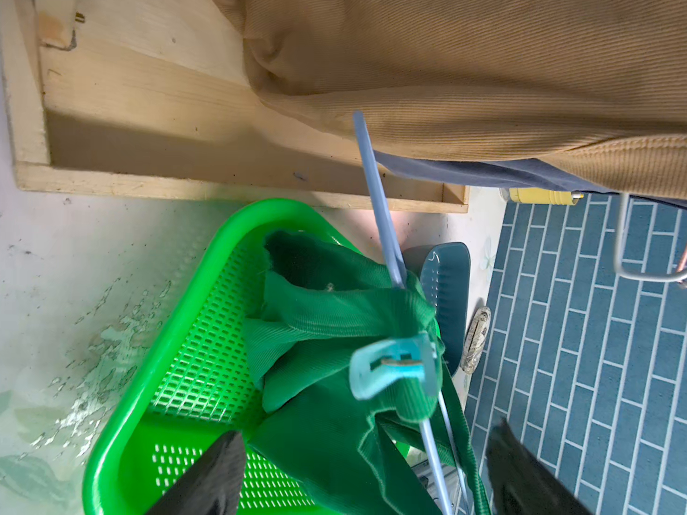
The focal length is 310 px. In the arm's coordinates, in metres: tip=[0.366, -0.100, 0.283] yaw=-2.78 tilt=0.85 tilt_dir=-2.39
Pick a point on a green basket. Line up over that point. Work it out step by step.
Green basket: pixel (192, 397)
Going straight down, the gripper lands at: (176, 301)
Offset right in the image ~ 0.029 m
Offset up in the image ~ -0.122 m
Image right, in the arm's axes = (cos(yaw), sin(yaw)) = (cos(-2.78), sin(-2.78)) = (-0.935, -0.354)
Image up, in the arm's axes = (-sin(yaw), cos(yaw)) = (0.354, -0.935)
Move = offset right * image right + offset up * image up = 0.029 * (-0.935, -0.354) + (-0.122) * (0.354, -0.935) = (-0.070, 0.104) m
New position = tip + move = (0.366, -0.100) + (-0.070, 0.104) = (0.296, 0.004) m
Length of the move = sqrt((-0.070)**2 + 0.104**2) = 0.125 m
Already lined up (within 0.02 m)? 0.125 >= 0.02, so no
